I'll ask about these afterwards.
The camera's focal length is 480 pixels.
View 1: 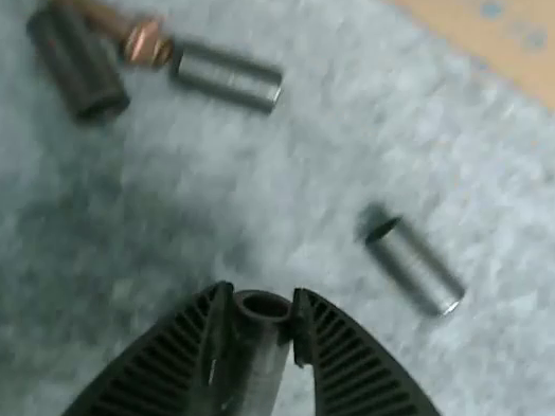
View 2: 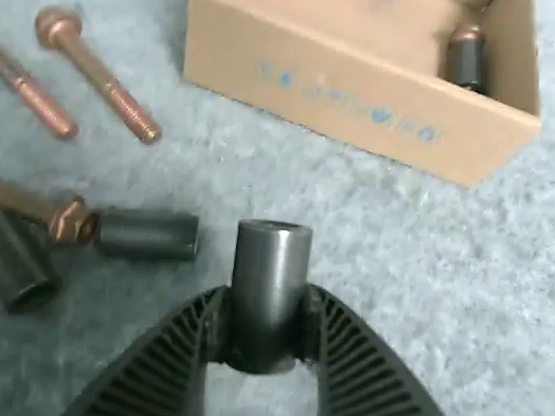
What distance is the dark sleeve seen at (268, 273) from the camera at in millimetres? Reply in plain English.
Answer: The dark sleeve seen at (268, 273) sits 119 mm from the camera.
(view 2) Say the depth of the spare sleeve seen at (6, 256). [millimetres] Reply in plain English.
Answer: As far as I can tell, the spare sleeve seen at (6, 256) is 158 mm from the camera.
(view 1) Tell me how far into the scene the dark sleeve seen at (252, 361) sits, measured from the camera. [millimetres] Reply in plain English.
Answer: The distance between the camera and the dark sleeve seen at (252, 361) comes out to 118 mm.
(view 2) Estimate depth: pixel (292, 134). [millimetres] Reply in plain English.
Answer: The depth of pixel (292, 134) is 228 mm.
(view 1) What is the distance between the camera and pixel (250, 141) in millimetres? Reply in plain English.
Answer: Seen from the camera, pixel (250, 141) lies at a depth of 168 mm.
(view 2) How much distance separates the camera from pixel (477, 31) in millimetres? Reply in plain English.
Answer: The camera is separated from pixel (477, 31) by 269 mm.
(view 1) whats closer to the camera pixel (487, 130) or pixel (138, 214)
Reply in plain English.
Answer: Depth-wise, of pixel (487, 130) and pixel (138, 214), the nearer is pixel (138, 214).
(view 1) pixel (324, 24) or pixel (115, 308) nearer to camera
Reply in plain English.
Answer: Comparing pixel (324, 24) and pixel (115, 308), the smaller distance from the camera belongs to pixel (115, 308).
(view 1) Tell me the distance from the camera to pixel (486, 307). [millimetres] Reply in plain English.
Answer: From the lens, pixel (486, 307) is about 178 mm away.
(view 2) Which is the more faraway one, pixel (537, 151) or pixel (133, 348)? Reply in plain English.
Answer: As for pixel (537, 151) and pixel (133, 348), the farther away is pixel (537, 151).
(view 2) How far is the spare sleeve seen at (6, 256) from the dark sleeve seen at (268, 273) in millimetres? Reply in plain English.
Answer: A string stretched from the spare sleeve seen at (6, 256) to the dark sleeve seen at (268, 273) would measure 94 mm.
